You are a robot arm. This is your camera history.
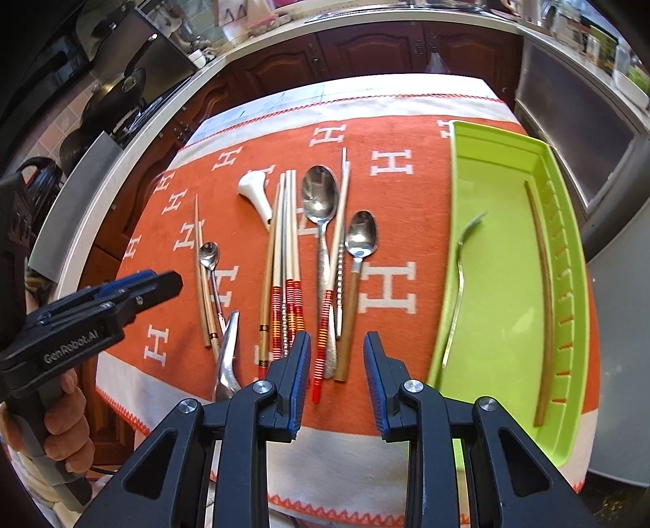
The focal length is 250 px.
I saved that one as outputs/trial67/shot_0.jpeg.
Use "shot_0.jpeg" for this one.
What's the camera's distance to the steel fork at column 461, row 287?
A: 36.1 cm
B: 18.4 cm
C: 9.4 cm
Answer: B
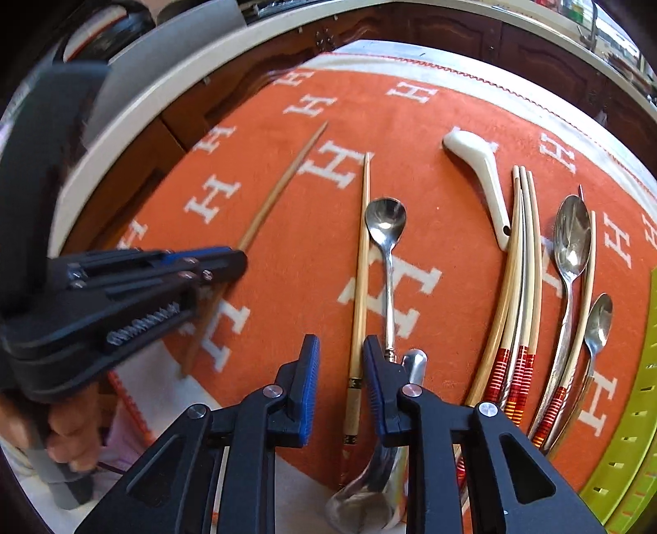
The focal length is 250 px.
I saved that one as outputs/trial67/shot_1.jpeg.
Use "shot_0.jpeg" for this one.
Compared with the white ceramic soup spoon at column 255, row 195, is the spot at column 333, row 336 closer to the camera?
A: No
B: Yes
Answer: B
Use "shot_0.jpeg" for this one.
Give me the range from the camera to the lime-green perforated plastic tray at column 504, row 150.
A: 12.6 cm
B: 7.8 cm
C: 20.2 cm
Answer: C
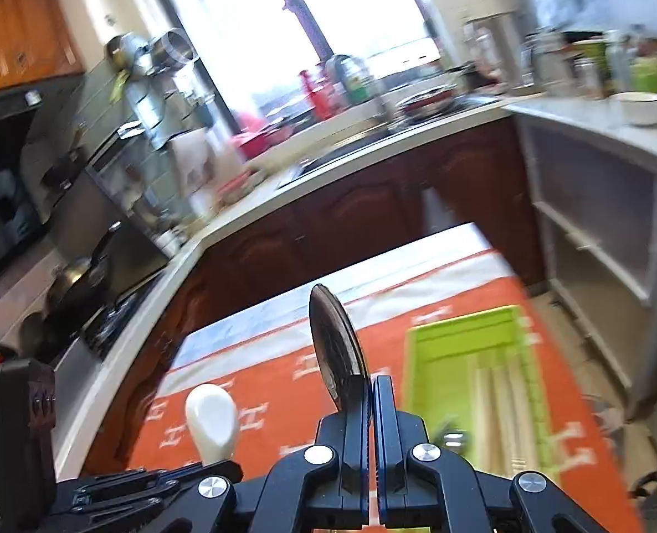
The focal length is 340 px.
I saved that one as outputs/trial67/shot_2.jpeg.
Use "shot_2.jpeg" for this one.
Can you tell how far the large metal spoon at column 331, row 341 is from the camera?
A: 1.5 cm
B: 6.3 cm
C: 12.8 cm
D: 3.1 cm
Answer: C
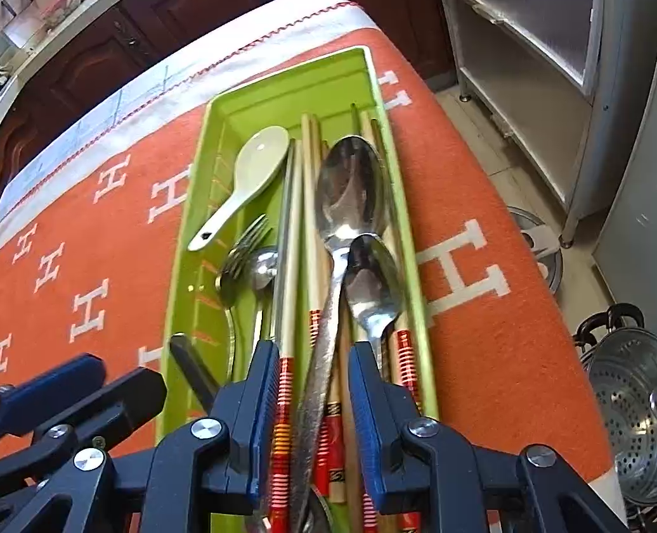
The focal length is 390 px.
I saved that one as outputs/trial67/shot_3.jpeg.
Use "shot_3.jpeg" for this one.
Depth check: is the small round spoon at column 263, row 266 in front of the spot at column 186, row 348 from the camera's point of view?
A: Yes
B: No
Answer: B
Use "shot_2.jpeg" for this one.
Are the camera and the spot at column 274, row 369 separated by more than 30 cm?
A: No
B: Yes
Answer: B
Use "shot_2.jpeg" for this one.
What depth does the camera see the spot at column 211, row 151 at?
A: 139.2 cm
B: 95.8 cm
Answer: A
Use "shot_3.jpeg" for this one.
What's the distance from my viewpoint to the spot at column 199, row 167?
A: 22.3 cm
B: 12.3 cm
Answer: A
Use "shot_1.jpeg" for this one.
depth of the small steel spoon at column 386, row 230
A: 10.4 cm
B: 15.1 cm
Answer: B
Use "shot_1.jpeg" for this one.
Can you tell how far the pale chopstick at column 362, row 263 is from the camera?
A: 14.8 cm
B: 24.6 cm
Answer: A
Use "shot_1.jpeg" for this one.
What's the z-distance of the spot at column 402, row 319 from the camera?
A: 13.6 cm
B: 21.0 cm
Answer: A
